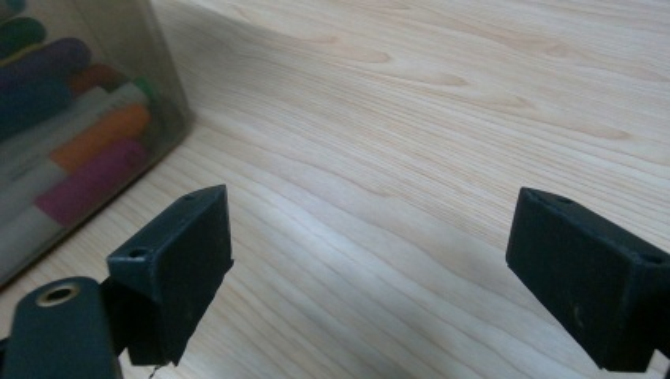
**Looking at the picture, what's the actual width of the purple cap near (78, 195)? Roughly is fine.**
2 centimeters.

